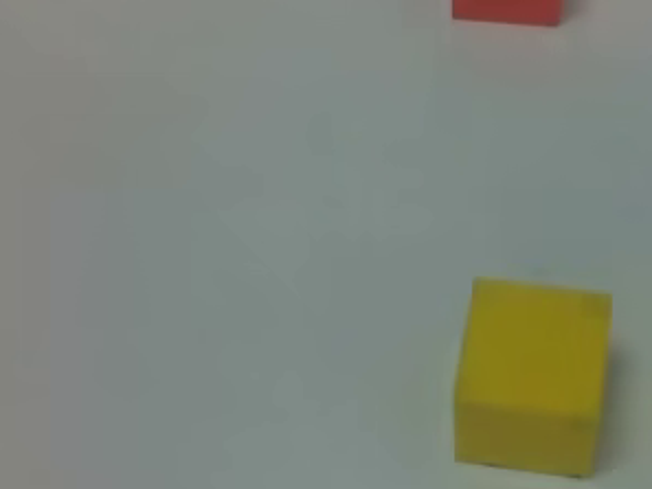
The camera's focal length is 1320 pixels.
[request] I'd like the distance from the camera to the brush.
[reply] No brush in view, so I can't say.
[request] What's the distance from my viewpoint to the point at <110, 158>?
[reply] 472 mm.
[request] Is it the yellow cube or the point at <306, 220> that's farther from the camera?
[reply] The point at <306, 220>.
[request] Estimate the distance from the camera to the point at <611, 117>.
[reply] 461 mm.
